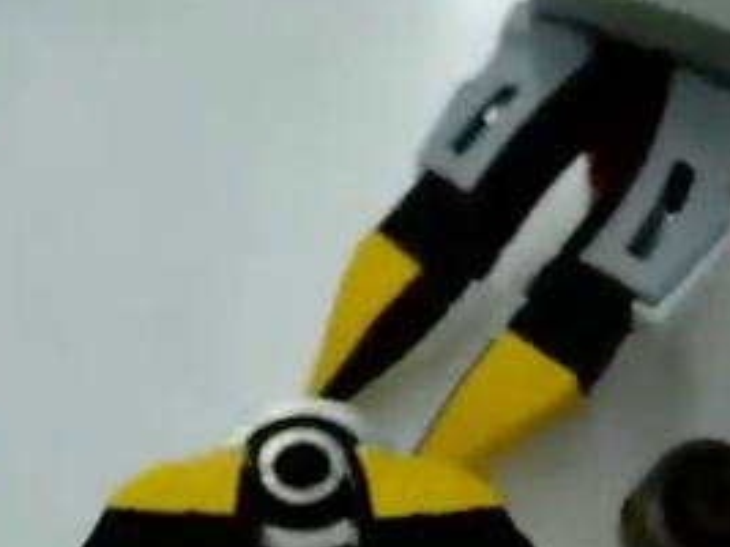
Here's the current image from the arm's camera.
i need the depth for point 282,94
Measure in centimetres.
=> 29.0 cm
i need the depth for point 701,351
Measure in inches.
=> 7.1 in
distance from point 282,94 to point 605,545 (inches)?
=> 9.9 in
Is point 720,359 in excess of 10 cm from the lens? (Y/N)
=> Y
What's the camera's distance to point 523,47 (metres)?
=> 0.154 m
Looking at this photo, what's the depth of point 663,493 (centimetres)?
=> 12.4 cm
